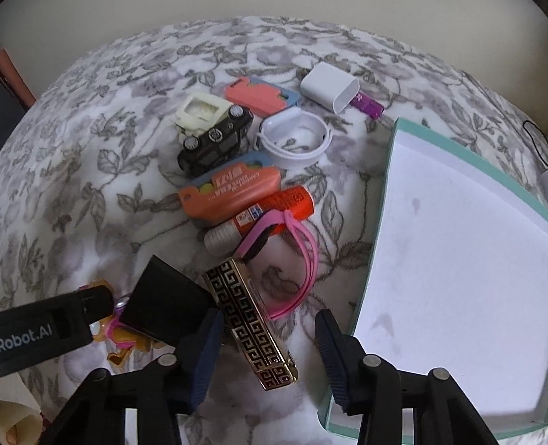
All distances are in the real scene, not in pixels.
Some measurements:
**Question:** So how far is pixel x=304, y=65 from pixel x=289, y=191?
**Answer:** 7.8 inches.

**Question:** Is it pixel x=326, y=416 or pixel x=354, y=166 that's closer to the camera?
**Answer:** Pixel x=326, y=416.

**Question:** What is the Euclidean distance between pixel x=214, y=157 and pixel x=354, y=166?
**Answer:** 4.4 inches.

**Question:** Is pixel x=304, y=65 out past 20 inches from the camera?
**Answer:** No.

